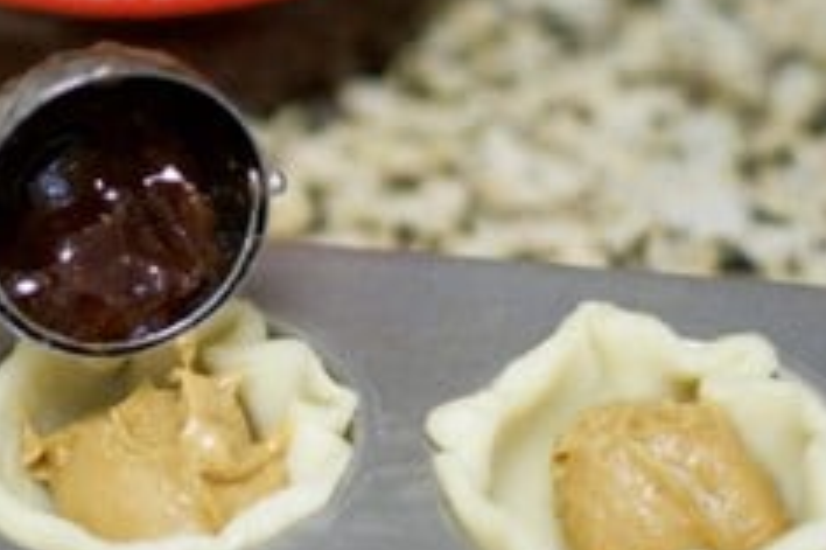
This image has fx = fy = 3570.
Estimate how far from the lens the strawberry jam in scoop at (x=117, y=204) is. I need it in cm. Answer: 44.3 cm
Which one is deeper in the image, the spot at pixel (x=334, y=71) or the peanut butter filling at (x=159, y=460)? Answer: The spot at pixel (x=334, y=71)
